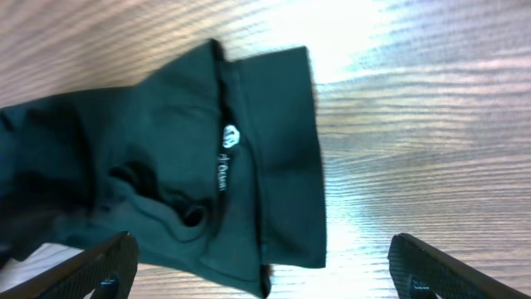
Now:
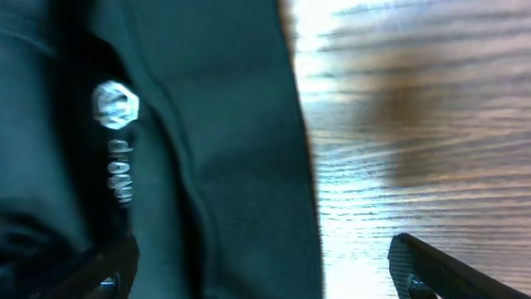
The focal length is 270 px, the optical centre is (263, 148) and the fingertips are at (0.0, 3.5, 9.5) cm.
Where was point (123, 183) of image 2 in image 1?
[221, 176]
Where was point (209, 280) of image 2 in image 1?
[264, 232]
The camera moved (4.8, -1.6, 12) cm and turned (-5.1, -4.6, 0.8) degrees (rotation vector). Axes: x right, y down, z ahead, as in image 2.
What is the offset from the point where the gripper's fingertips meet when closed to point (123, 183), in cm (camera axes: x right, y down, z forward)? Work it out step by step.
In image 1: (221, 176)
Lens distortion: small
Corrected for the turn = (221, 176) rotated by (5.1, 4.6, -0.8) degrees = (243, 152)
Disparity in x = 243 − 123 = 120 px
Pixels from centre = 243 − 263 = -20 px
Depth = (focal length × move right − pixels from centre × move ahead) ÷ disparity = (270 × 4.8 − (-20) × 12) ÷ 120 = (1296 − (-240)) ÷ 120 = 1536 ÷ 120 = 12.8 cm
Right of the camera = (x − centre x) × depth ÷ focal length = (123 − 263) × 12.8 ÷ 270 = -6.6 cm
Down from the camera = (y − centre y) × depth ÷ focal length = (183 − 148) × 12.8 ÷ 270 = 1.7 cm
Offset = (right, down, depth) − fingertips = (-6.6, 1.7, 12.8) − (0.0, 3.5, 9.5) = (-6.6, -1.8, 3.3) cm
Would closing now pinch that exact spot? no
